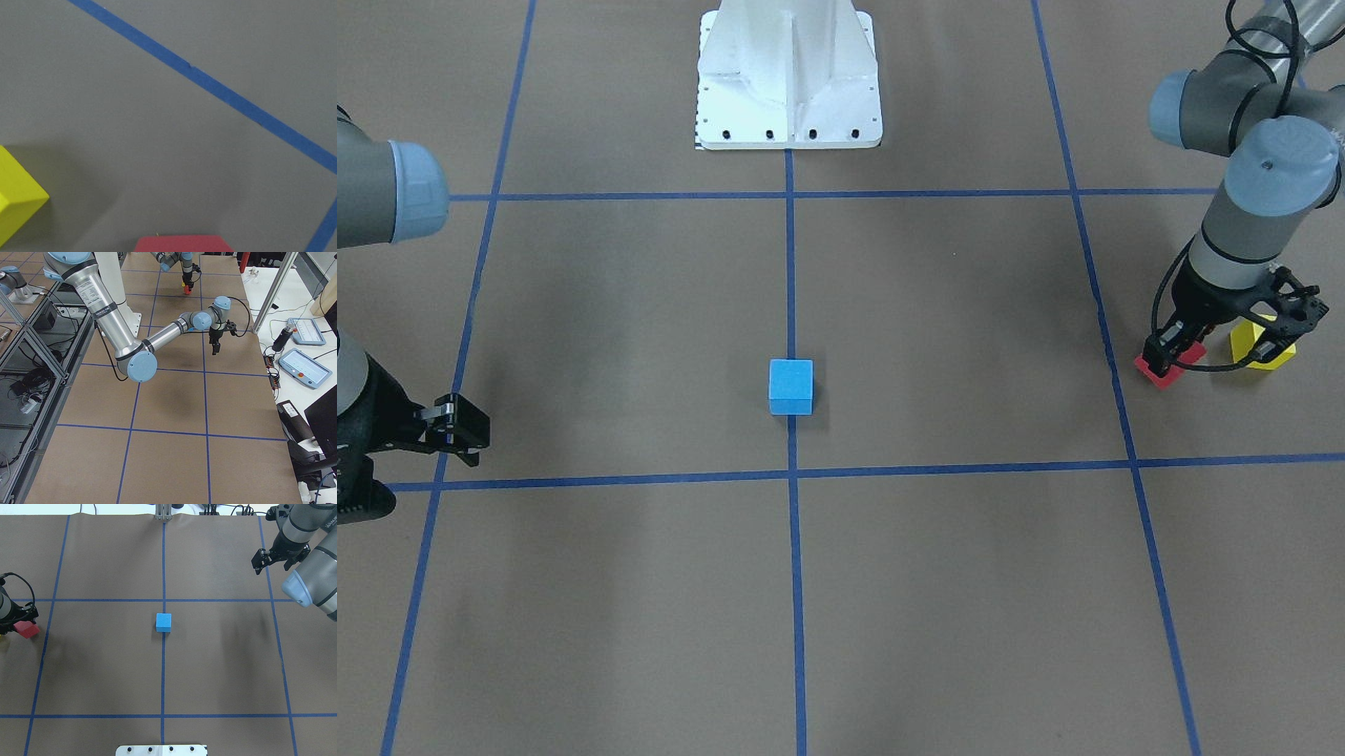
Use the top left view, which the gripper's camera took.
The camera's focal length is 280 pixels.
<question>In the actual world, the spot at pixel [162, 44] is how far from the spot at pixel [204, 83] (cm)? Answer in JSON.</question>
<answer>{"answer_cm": 4.2}</answer>
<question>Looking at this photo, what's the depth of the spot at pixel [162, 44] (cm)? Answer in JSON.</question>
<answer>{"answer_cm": 20.5}</answer>
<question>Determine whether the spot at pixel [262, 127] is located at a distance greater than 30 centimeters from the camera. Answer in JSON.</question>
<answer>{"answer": false}</answer>
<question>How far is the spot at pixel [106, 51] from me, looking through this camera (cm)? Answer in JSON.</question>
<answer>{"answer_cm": 20.5}</answer>
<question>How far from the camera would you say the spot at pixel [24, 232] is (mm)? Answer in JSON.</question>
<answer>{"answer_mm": 185}</answer>
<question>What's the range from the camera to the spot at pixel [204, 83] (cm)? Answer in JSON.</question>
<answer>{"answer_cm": 19.9}</answer>
